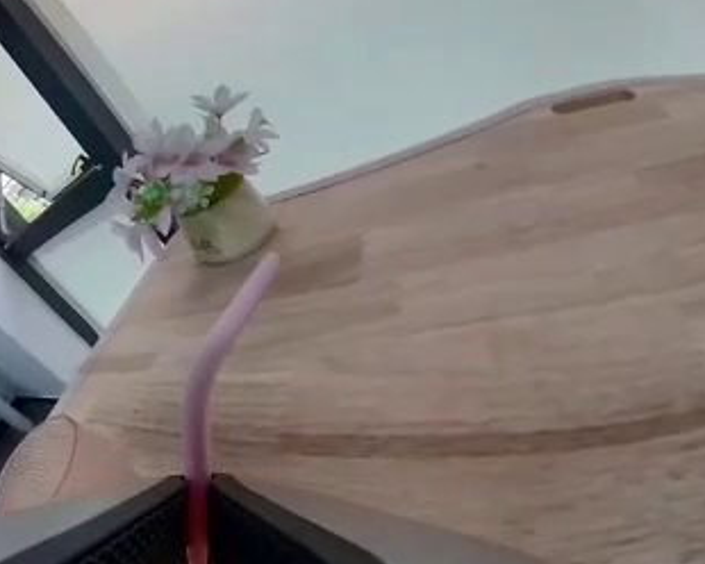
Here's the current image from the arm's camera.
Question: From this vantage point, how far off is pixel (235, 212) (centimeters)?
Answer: The depth is 38.7cm.

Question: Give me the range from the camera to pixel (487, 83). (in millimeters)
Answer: Somewhere near 738mm.

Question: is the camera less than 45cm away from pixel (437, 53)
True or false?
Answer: False.

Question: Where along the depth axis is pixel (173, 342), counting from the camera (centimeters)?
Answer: Close to 32.9cm.

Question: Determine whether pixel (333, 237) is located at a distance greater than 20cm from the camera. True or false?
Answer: True.

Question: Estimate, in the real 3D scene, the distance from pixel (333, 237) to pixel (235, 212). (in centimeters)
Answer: That's roughly 11.8cm.

